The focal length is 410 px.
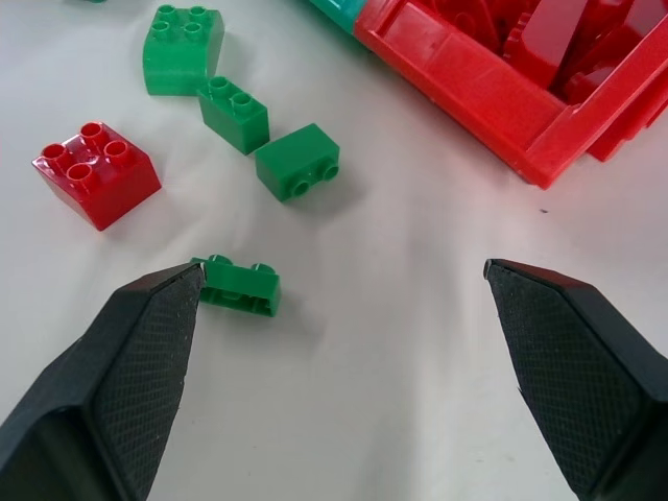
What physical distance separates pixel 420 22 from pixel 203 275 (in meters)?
0.171

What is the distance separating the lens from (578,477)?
0.068 metres

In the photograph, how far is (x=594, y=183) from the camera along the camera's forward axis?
0.642 feet

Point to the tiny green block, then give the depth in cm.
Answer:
(239, 287), 14.9 cm

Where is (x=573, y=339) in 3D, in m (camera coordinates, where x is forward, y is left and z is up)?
(0.070, -0.042, -0.015)

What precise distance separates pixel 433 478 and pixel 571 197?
0.459 ft

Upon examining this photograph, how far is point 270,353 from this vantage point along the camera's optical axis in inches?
5.70

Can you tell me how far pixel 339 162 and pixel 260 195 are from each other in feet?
0.138

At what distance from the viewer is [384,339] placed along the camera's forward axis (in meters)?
0.151

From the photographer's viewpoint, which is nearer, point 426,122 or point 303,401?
point 303,401

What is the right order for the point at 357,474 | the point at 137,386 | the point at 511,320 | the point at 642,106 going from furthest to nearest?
the point at 642,106 > the point at 357,474 > the point at 511,320 > the point at 137,386

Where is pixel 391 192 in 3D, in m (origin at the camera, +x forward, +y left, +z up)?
(0.190, -0.029, 0.026)

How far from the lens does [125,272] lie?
0.530 feet

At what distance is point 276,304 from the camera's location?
0.500 feet

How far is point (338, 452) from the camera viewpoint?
12.9cm

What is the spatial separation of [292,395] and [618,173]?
18.7 centimetres

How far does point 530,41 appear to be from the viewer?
0.194 metres

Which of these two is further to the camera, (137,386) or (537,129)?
(537,129)
